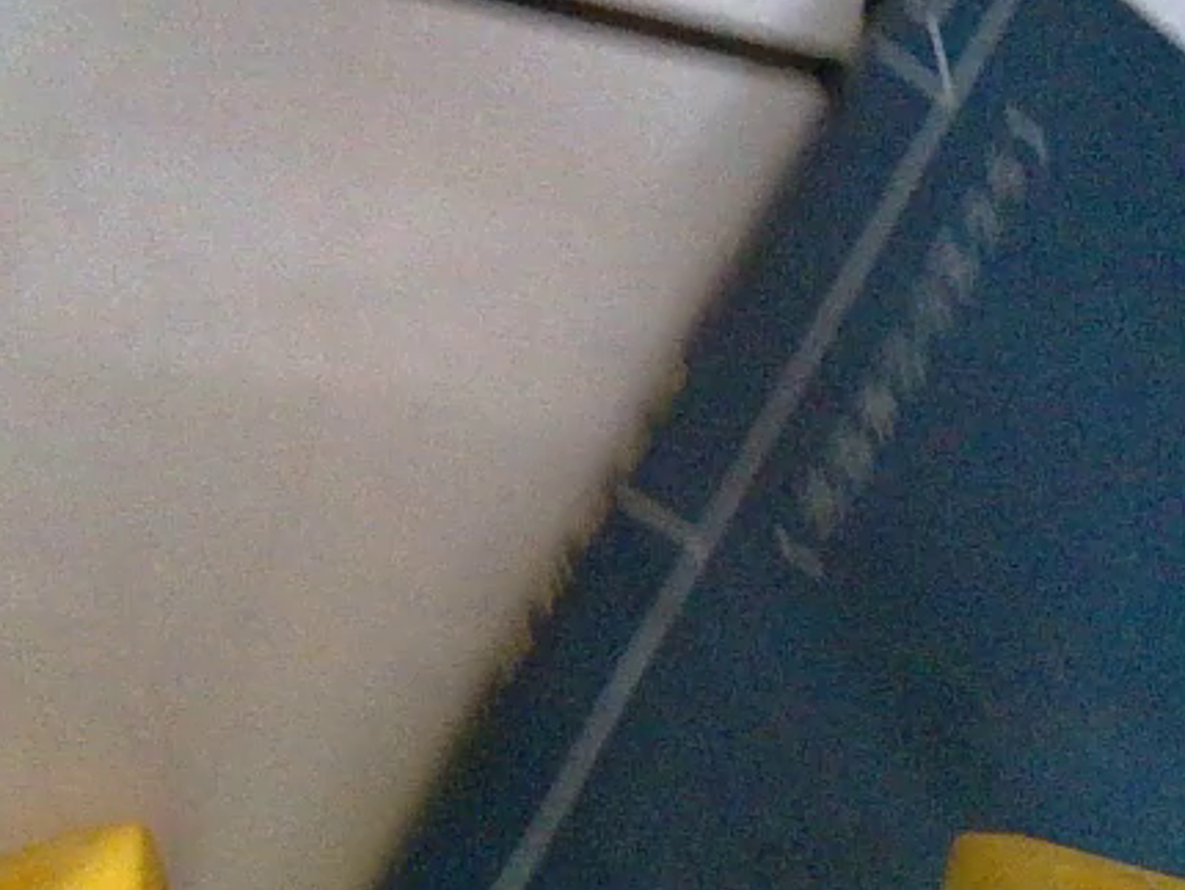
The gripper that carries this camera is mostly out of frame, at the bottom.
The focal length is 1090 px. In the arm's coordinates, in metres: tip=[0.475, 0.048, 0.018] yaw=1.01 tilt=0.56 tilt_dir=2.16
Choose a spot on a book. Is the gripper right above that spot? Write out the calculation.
Book: pixel (1010, 541)
Going straight down, the gripper lands at: (546, 882)
Offset right in the image: about 0.046 m
Offset up in the image: about 0.030 m
Image right, in the arm's axes = (cos(yaw), sin(yaw)) = (cos(1.01), sin(1.01)) = (0.532, 0.847)
Image up, in the arm's axes = (-sin(yaw), cos(yaw)) = (-0.847, 0.532)
Move = offset right * image right + offset up * image up = 0.046 * (0.532, 0.847) + 0.030 * (-0.847, 0.532) = (-0.001, 0.055) m
Target = tip + move = (0.475, 0.048) + (-0.001, 0.055) = (0.474, 0.103) m
Length of the move = sqrt((-0.001)^2 + 0.055^2) = 0.055 m
Lined up (within 0.02 m)? 0.055 >= 0.02, so no
